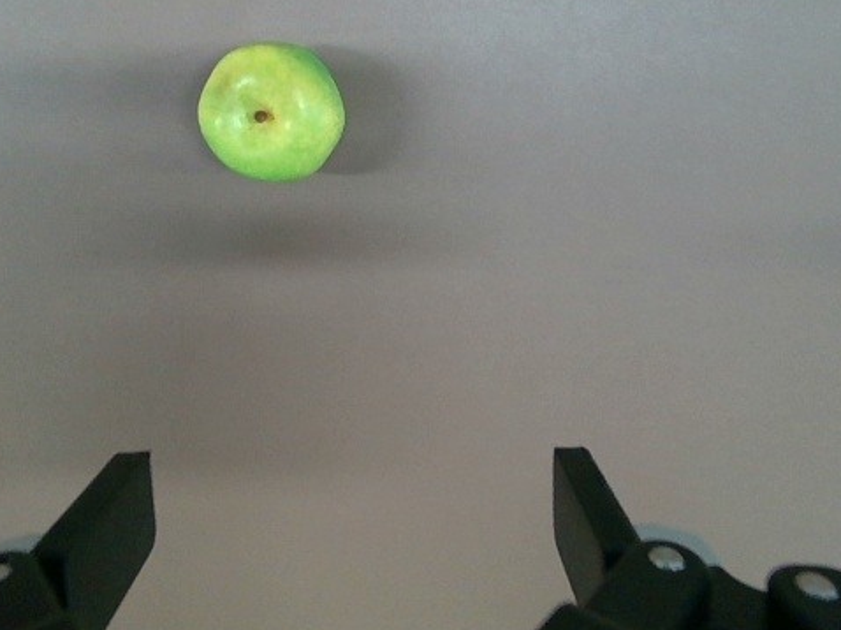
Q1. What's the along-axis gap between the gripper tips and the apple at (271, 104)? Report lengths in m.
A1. around 0.217 m

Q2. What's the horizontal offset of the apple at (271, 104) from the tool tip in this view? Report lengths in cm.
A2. 5.5 cm left

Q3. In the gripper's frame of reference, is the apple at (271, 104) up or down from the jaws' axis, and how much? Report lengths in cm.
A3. 9.4 cm up

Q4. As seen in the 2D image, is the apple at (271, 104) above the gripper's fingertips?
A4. yes

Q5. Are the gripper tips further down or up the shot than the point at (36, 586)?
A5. up

